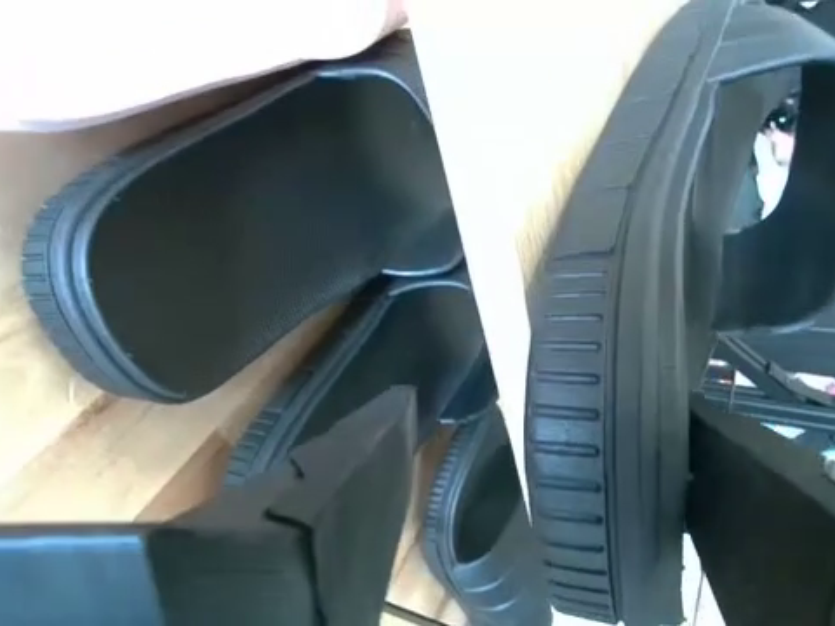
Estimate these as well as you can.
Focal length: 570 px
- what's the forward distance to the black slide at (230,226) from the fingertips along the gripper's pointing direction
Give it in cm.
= 9.5
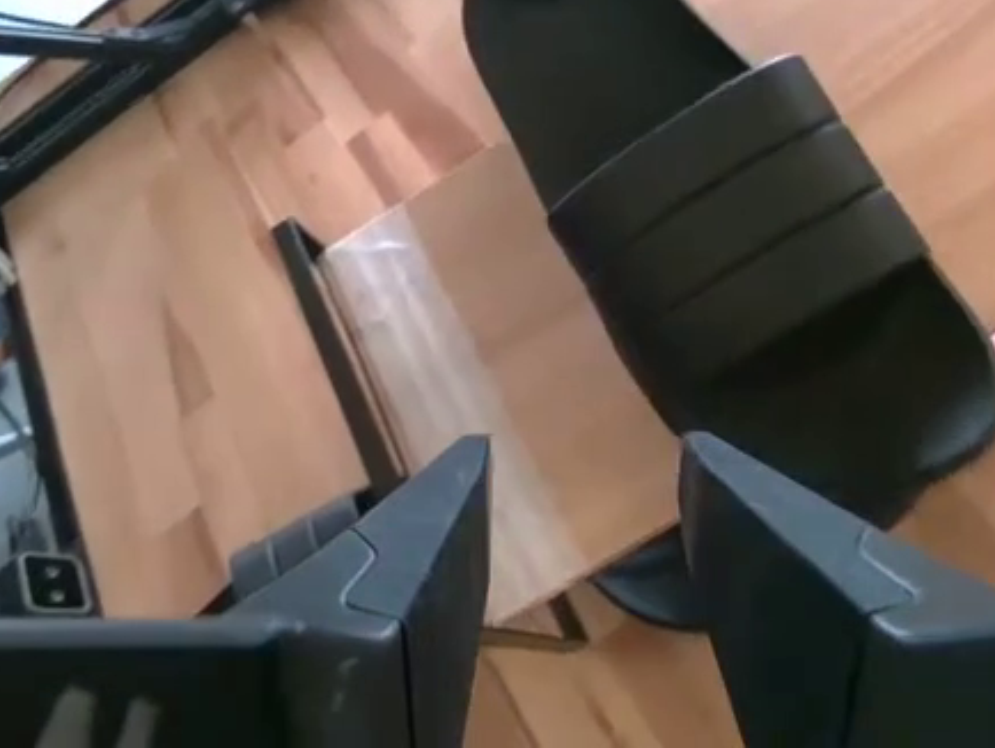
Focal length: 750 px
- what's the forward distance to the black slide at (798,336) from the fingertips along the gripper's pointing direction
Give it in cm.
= 13.8
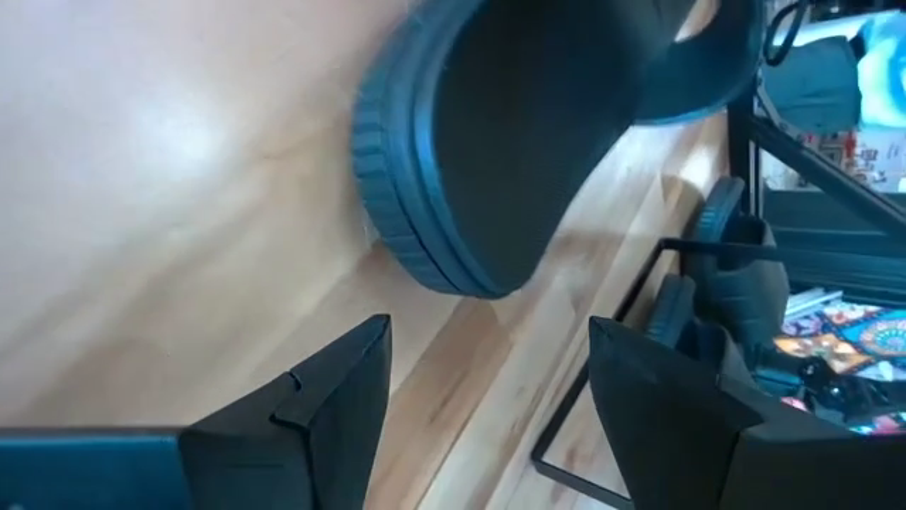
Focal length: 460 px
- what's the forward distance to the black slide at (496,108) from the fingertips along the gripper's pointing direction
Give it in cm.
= 3.7
